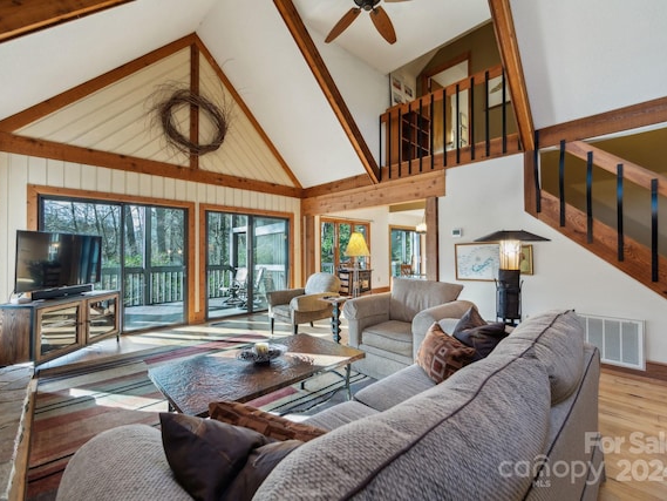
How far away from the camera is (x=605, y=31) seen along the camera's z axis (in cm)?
291

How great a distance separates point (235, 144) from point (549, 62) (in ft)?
16.0

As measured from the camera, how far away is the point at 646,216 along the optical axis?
4174 millimetres

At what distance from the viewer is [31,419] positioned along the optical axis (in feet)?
7.48

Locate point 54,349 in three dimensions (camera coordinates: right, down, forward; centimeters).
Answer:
(-305, 108, 339)

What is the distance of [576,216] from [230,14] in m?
5.37

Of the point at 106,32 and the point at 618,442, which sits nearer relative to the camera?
the point at 618,442

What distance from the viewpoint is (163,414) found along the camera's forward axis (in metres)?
0.69

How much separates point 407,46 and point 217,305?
5.33m

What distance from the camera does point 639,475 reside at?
5.92 ft

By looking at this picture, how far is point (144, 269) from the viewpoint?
15.9 ft

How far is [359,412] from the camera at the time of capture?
156cm

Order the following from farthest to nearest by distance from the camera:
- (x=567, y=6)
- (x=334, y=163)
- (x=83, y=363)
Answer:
(x=334, y=163) > (x=83, y=363) > (x=567, y=6)

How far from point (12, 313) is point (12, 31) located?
261 cm

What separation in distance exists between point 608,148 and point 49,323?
747cm

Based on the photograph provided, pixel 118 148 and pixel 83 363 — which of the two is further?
pixel 118 148

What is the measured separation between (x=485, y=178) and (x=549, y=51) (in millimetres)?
1472

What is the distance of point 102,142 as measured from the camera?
4.46 metres

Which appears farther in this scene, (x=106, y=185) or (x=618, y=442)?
(x=106, y=185)

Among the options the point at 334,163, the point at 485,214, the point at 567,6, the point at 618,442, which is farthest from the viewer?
the point at 334,163

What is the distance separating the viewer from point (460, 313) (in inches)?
113

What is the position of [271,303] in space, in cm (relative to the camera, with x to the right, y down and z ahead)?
(-94, 79, 469)

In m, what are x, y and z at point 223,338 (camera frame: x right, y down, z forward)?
(-1.56, 1.25, 4.42)
